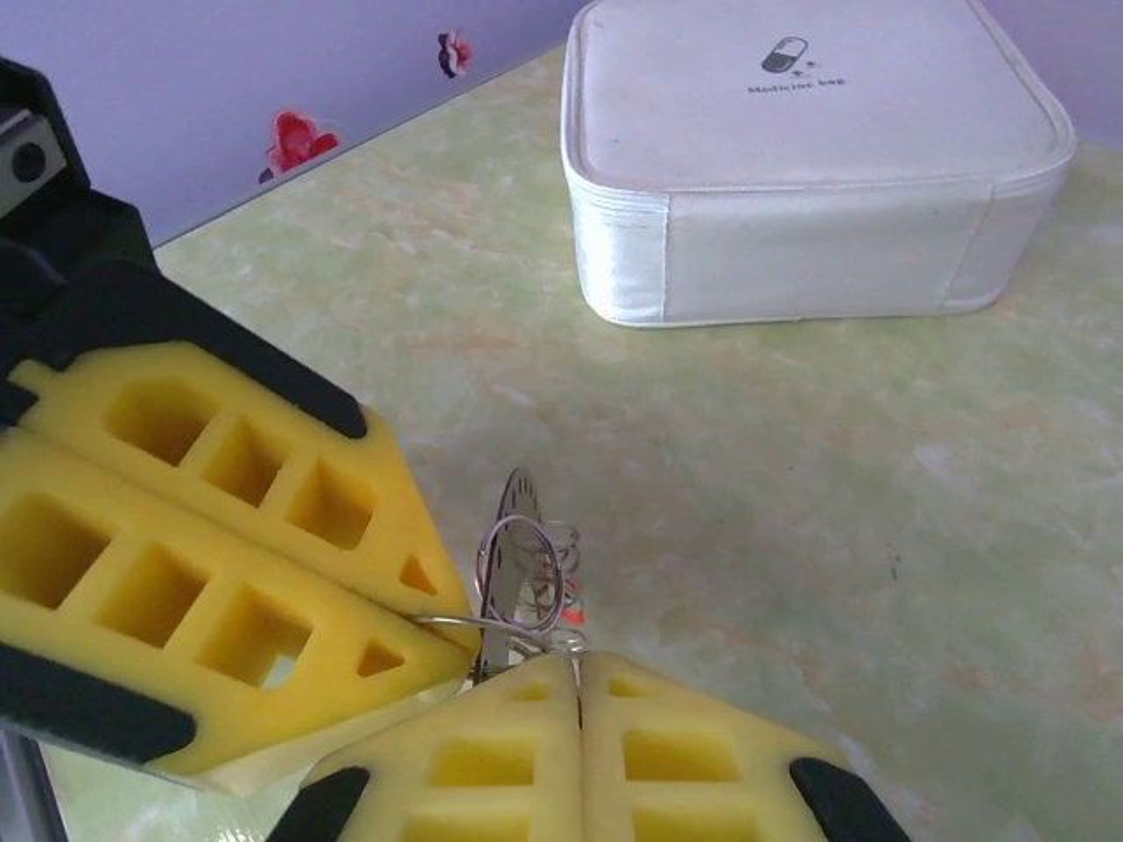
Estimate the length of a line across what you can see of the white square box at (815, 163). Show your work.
Physical size ≈ 24.4 cm
Opposite edges: (564, 163), (1069, 163)
Size in the image = 1069 − 564 = 505 px
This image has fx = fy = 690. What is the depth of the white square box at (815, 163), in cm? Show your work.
Depth = focal length × physical size / size in the image = 690 × 24.4 / 505 = 33.3 cm
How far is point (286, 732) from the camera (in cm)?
7.8
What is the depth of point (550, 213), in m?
0.479
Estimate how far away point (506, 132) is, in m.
0.546
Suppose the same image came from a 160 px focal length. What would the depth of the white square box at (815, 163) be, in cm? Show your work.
Depth = focal length × physical size / size in the image = 160 × 24.4 / 505 = 7.7 cm
